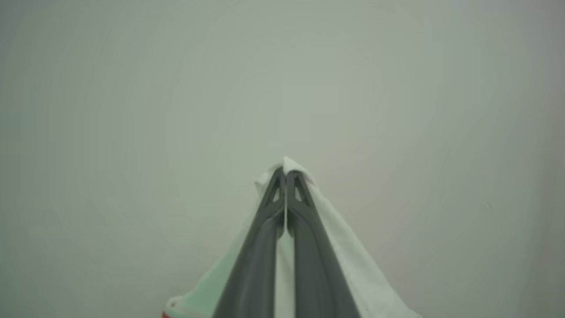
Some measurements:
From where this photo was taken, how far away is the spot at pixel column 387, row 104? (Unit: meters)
0.411 meters

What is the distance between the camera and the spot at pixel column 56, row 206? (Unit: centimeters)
23.0 centimeters

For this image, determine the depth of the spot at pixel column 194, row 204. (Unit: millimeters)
292 millimeters

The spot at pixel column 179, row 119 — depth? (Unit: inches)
12.2 inches

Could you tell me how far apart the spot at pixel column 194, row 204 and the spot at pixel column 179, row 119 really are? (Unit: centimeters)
12.6 centimeters

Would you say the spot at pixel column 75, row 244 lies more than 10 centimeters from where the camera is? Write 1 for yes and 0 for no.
1

